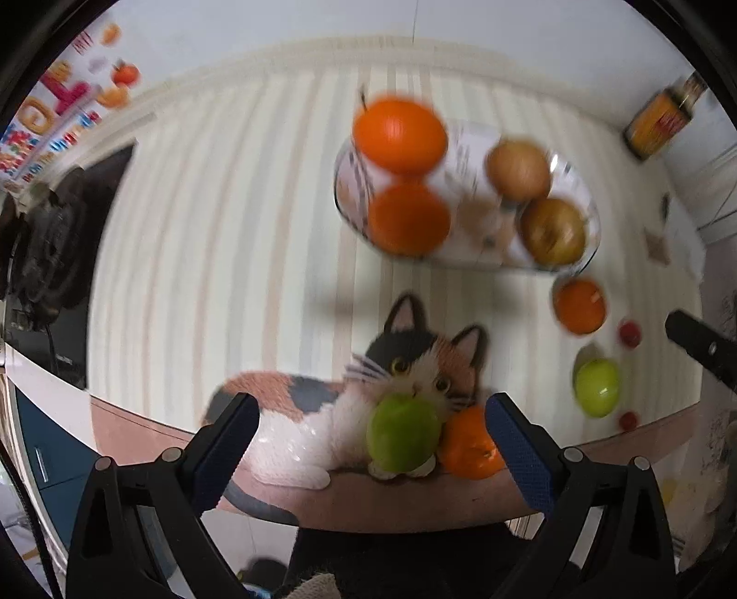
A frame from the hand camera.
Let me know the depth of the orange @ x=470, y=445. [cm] about 18.3 centimetres
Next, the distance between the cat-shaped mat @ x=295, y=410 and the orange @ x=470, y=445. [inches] about 5.9 inches
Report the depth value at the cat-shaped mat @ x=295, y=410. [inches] about 9.2 inches
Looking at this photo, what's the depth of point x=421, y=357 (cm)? about 23.7 centimetres
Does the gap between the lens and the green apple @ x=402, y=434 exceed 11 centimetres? yes
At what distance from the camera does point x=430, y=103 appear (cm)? about 27.4 centimetres
